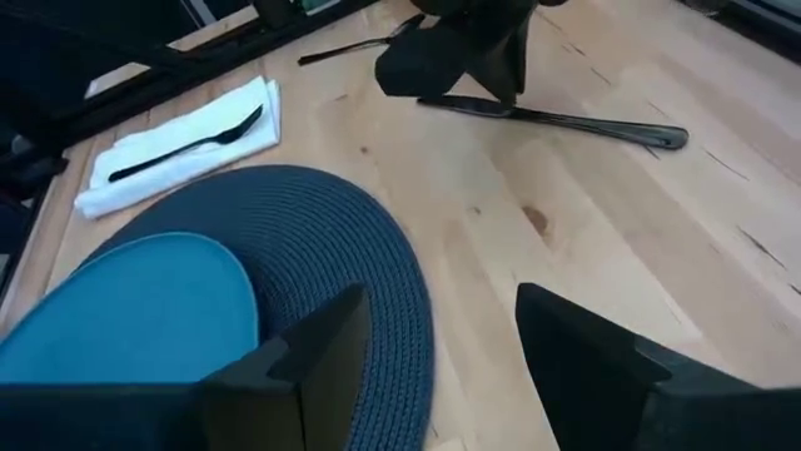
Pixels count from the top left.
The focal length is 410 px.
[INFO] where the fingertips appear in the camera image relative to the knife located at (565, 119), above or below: below
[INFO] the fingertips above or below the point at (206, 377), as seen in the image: above
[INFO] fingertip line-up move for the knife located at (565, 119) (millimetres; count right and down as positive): 120, -23
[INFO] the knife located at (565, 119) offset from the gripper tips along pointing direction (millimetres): 241
